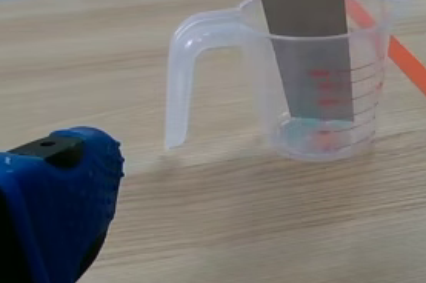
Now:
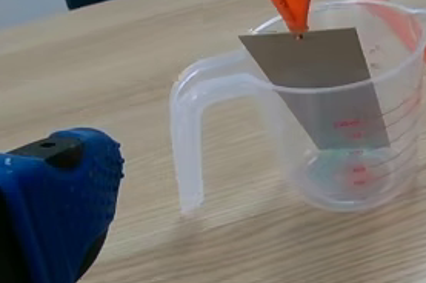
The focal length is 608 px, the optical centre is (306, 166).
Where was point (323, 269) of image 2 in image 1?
[284, 203]
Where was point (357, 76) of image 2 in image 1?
[336, 30]
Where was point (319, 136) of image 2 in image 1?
[294, 82]
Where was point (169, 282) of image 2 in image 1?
[147, 200]
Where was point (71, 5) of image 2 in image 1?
out of view
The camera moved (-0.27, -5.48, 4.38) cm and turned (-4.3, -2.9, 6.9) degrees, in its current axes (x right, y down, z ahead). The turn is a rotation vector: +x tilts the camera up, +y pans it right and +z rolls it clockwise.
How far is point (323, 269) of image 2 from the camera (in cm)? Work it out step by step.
Match in image 1: (284, 203)
Lens distortion: small
Corrected for the turn = (284, 203) rotated by (4.3, 2.9, -6.9) degrees = (317, 158)
Shift in y = 158 - 269 = -111 px
Pixels from centre = 158 - 166 = -8 px
Depth = (focal length * move down - pixels from centre * move ahead) / shift = (608 * (-5.48) - (-8) * 4.38) / (-111) = (-3331.84 - (-35.04)) / (-111) = -3296.8 / (-111) = 29.7 cm
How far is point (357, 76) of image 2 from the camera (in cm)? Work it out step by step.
Match in image 1: (336, 30)
Lens distortion: small
Corrected for the turn = (336, 30) rotated by (4.3, 2.9, -6.9) degrees = (348, -24)
Shift in y = -24 - 76 = -100 px
Pixels from centre = -24 - 166 = -190 px
Depth = (focal length * move down - pixels from centre * move ahead) / shift = (608 * (-5.48) - (-190) * 4.38) / (-100) = (-3331.84 - (-832.2)) / (-100) = -2499.64 / (-100) = 25.0 cm
